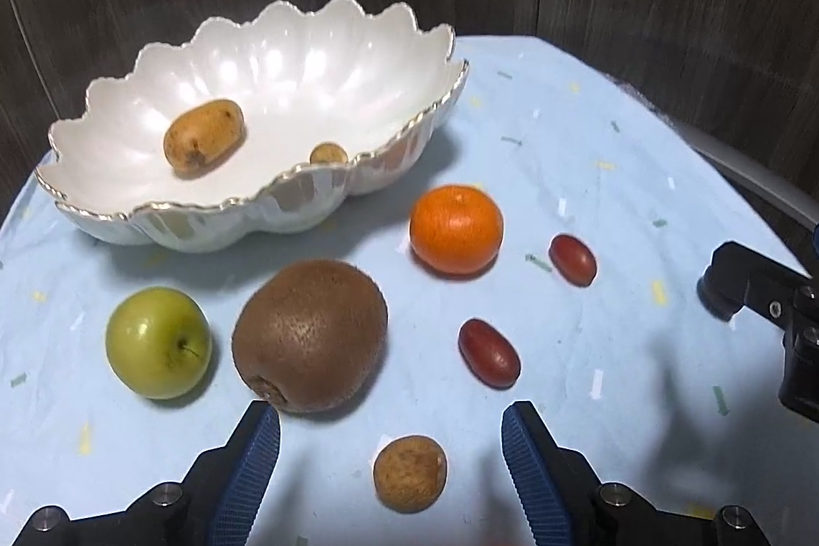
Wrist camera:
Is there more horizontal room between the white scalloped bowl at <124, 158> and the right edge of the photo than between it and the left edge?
Yes
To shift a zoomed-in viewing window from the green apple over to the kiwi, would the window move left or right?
Right
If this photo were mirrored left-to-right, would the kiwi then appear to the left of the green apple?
Yes
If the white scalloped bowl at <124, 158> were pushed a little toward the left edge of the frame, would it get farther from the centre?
Yes
